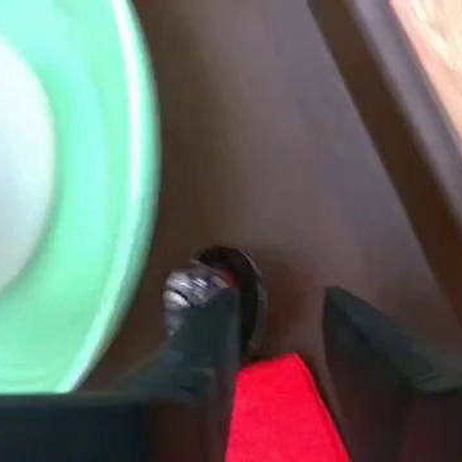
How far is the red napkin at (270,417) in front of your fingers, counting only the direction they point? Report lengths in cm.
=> Approx. 1.6 cm.
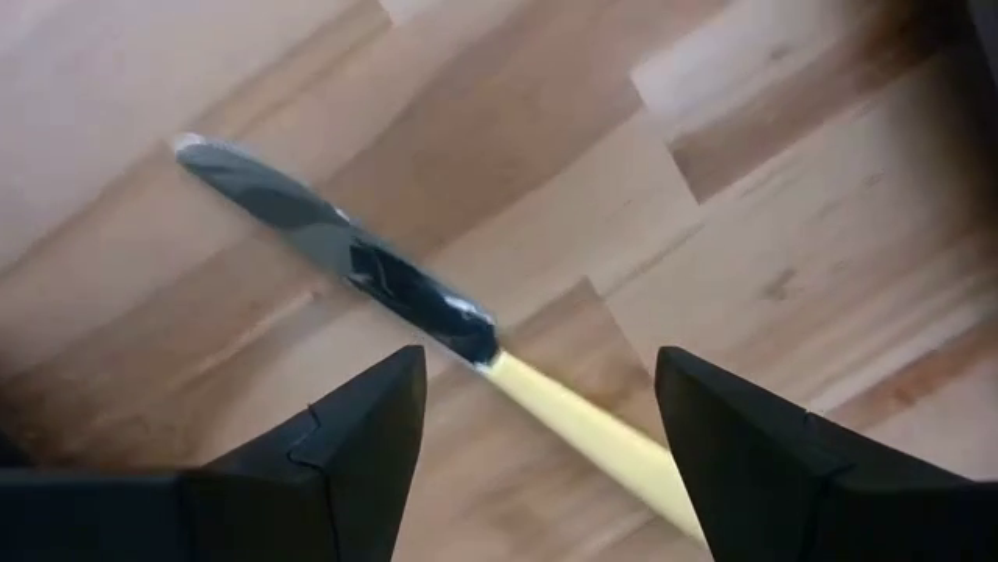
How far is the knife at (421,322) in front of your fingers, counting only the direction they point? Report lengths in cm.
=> Approx. 4.5 cm.
